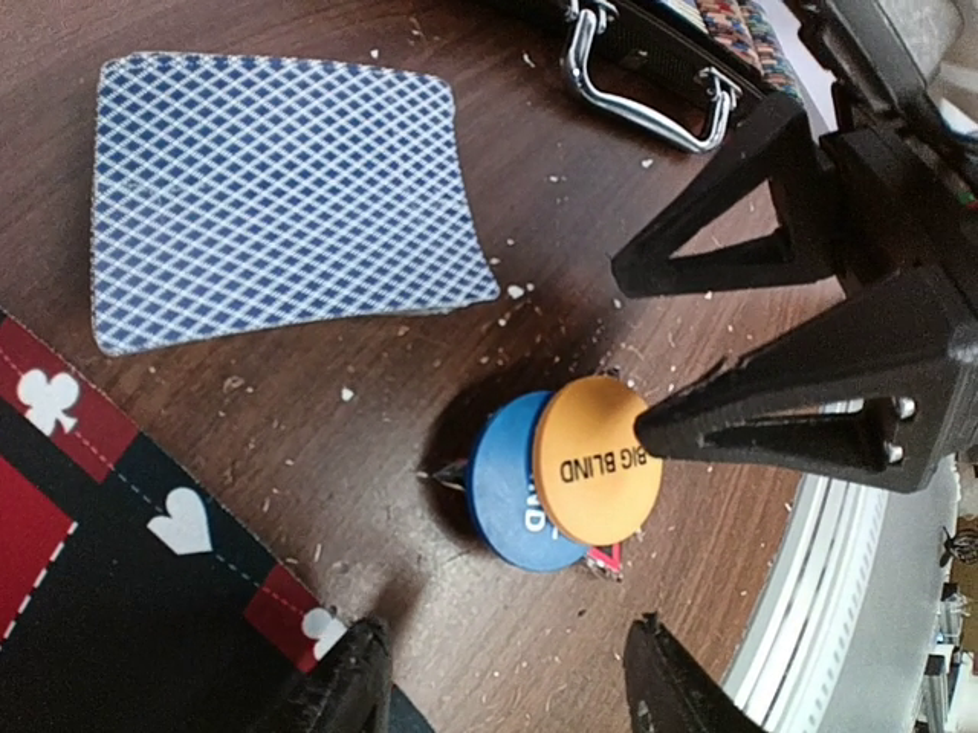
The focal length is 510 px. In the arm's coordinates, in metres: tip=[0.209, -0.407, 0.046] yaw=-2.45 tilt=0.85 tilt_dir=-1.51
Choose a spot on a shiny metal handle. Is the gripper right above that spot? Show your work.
Shiny metal handle: at (589, 22)
Spot straight below the gripper: (429, 609)
Error right in the picture ≈ 0.042 m
Error up in the picture ≈ 0.201 m
Picture right, in the arm's axes = (cos(yaw), sin(yaw)) = (cos(-2.45), sin(-2.45)) = (-0.770, -0.638)
Picture up, in the arm's axes = (-sin(yaw), cos(yaw)) = (0.638, -0.770)
Move = error right · picture right + error up · picture up = 0.042 · (-0.770, -0.638) + 0.201 · (0.638, -0.770) = (0.096, -0.182) m
New position = tip + move = (0.209, -0.407) + (0.096, -0.182) = (0.305, -0.589) m
Distance to move = √(0.096² + (-0.182)²) = 0.206 m
Lined up (within 0.02 m)? 0.206 ≥ 0.02, so no
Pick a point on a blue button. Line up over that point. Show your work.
Blue button: at (511, 519)
Spot straight below the gripper: (429, 609)
Error right in the picture ≈ 0.016 m
Error up in the picture ≈ 0.024 m
Picture right, in the arm's axes = (cos(yaw), sin(yaw)) = (cos(-2.45), sin(-2.45)) = (-0.770, -0.638)
Picture up, in the arm's axes = (-sin(yaw), cos(yaw)) = (0.638, -0.770)
Move = error right · picture right + error up · picture up = 0.016 · (-0.770, -0.638) + 0.024 · (0.638, -0.770) = (0.003, -0.029) m
New position = tip + move = (0.209, -0.407) + (0.003, -0.029) = (0.212, -0.436) m
Distance to move = √(0.003² + (-0.029)²) = 0.029 m
Lined up already (within 0.02 m)? 0.029 ≥ 0.02, so no
